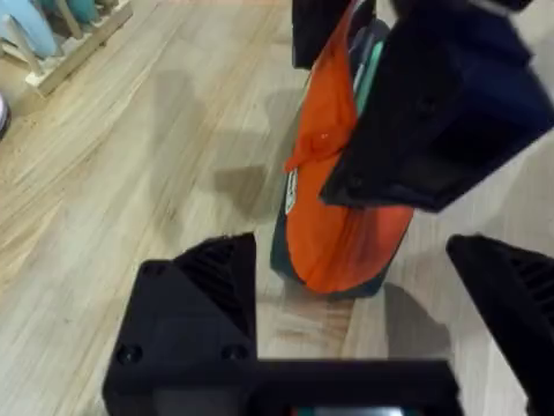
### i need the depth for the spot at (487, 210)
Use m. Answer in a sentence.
The depth of the spot at (487, 210) is 0.332 m.

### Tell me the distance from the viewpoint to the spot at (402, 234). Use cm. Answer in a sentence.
The spot at (402, 234) sits 27.5 cm from the camera.

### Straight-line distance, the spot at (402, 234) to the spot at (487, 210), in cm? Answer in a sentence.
As the crow flies, the spot at (402, 234) to the spot at (487, 210) is 10.0 cm.

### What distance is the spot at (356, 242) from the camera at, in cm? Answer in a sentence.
From where the picture was taken, the spot at (356, 242) is about 24.0 cm away.

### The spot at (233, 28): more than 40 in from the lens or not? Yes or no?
no

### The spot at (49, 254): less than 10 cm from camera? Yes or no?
no

